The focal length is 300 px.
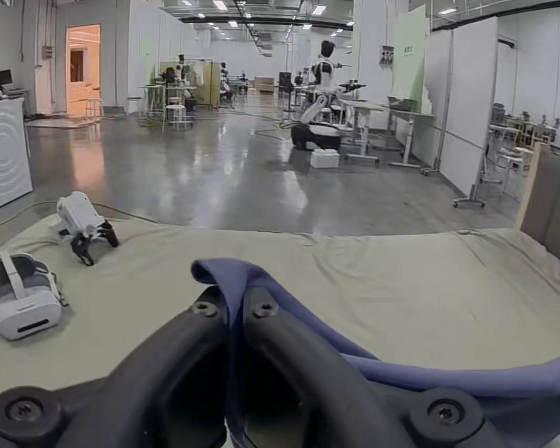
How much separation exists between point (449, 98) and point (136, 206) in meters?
3.473

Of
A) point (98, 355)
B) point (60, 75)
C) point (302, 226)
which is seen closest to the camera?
point (98, 355)

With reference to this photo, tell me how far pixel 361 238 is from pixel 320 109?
3283 mm

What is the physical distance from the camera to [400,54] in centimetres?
364.8

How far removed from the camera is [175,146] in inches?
154.41

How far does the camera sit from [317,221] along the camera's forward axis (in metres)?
2.240

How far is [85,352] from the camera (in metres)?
0.482

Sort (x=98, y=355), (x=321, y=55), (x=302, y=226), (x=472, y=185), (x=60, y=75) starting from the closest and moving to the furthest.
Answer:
(x=98, y=355) < (x=302, y=226) < (x=472, y=185) < (x=321, y=55) < (x=60, y=75)

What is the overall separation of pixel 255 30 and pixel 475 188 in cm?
582.9

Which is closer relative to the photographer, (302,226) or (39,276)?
(39,276)

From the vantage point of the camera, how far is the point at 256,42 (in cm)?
596.1

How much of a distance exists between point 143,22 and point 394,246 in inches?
283.02

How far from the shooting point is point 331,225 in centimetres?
221.0

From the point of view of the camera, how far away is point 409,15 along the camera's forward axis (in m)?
3.162

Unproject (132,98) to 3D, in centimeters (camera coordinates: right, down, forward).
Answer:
(-329.2, -273.5, 569.4)

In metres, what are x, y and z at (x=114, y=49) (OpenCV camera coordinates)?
(-3.679, -3.809, 5.126)

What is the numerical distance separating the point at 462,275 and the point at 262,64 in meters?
6.653

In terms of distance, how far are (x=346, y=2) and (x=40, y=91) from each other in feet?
25.144

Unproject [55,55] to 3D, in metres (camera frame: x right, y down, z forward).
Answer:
(-5.342, -3.811, 4.885)

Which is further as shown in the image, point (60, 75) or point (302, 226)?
point (60, 75)

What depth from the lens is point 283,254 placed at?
2.991 feet

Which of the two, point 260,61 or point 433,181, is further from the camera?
point 260,61

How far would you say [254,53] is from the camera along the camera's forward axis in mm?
6101
